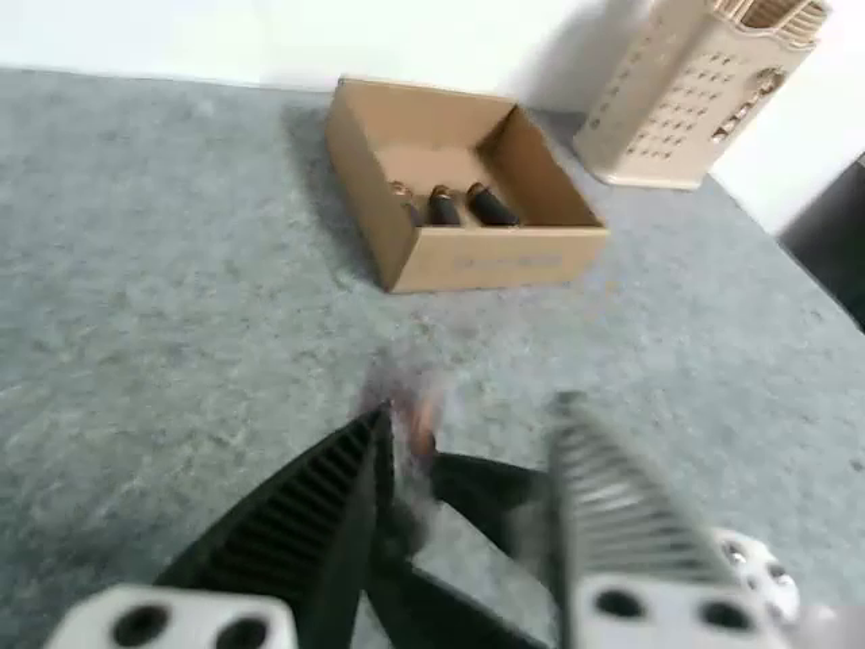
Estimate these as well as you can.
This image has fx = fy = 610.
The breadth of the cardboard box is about 163 mm.
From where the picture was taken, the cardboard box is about 476 mm away.
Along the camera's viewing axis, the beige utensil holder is 481 mm out.
